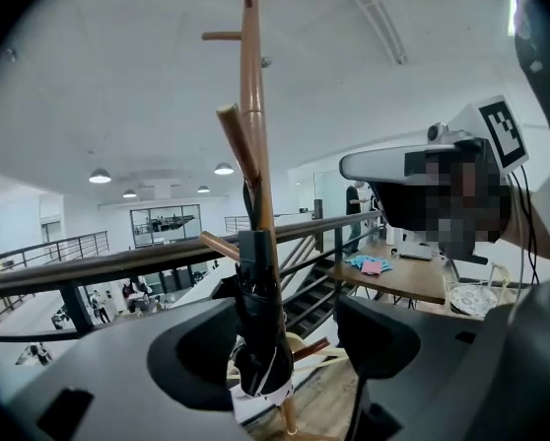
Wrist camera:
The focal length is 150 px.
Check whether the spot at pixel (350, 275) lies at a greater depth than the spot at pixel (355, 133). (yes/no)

no

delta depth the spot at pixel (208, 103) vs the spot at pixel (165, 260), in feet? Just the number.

7.0

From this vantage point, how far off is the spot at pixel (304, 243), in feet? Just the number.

10.6

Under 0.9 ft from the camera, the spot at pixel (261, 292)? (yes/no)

yes

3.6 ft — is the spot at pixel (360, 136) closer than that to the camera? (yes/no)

no

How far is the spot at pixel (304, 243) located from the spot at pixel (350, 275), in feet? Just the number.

8.4

